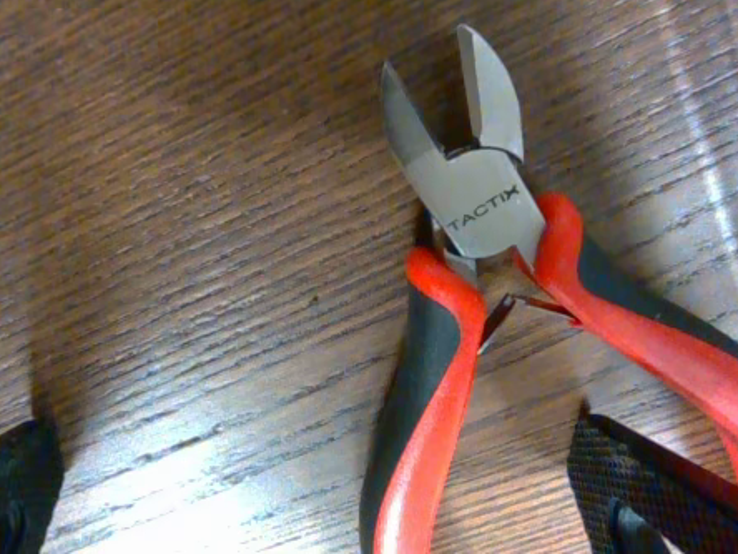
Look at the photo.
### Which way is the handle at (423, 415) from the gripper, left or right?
right

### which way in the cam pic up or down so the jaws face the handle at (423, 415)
up

